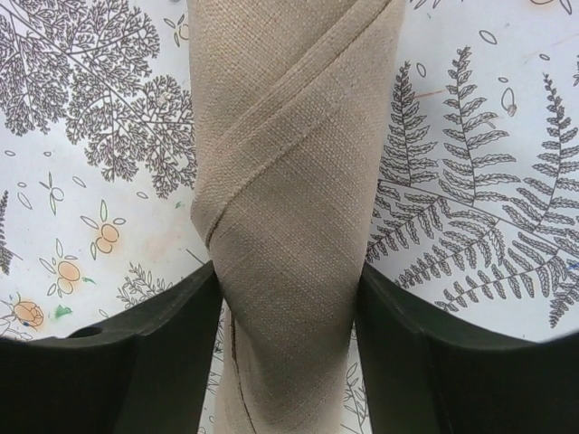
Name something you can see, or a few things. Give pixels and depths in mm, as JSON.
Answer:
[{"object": "napkin", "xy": [289, 181], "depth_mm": 103}]

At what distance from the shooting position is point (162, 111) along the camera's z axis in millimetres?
148

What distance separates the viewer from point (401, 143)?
13.4cm

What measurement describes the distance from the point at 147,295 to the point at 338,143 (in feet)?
0.428

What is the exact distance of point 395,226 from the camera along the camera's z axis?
0.472 ft

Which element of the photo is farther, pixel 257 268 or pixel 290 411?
pixel 290 411

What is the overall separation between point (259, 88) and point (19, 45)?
0.419ft

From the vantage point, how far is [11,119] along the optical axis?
164 mm

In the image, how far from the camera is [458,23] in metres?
0.119

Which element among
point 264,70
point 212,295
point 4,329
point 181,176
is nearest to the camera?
point 264,70

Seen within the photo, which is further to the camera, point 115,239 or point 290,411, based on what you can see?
point 115,239

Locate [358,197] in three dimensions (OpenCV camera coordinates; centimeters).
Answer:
(2.1, -0.7, 11.0)

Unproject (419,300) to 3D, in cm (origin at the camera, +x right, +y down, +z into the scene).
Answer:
(3.5, 2.2, 9.7)

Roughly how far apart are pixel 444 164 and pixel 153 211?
12.6 cm

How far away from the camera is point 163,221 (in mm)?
164

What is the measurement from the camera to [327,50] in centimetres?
9.3

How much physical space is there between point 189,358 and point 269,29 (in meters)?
0.091

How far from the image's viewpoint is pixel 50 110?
15.9 cm
